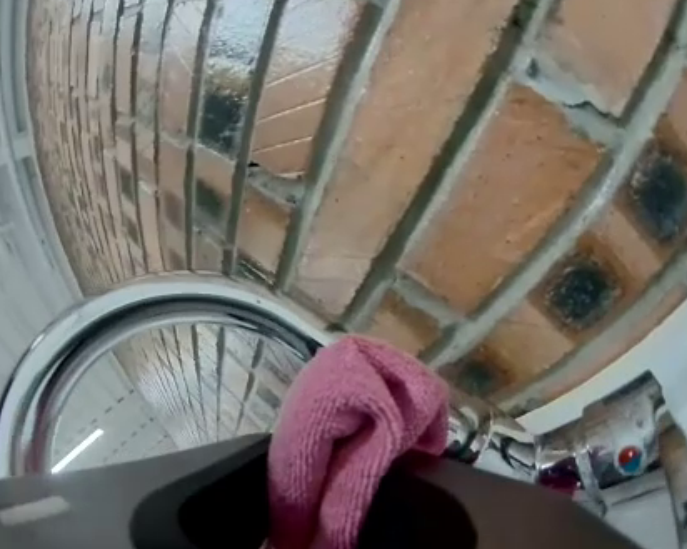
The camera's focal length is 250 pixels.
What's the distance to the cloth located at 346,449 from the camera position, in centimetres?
Approx. 6.3 centimetres

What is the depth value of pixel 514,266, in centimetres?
Approx. 11.9 centimetres

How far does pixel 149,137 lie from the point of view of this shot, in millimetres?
Approx. 204 millimetres

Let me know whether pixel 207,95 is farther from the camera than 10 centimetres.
Yes

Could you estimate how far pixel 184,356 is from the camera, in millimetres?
Approx. 424 millimetres

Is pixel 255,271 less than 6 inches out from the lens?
No

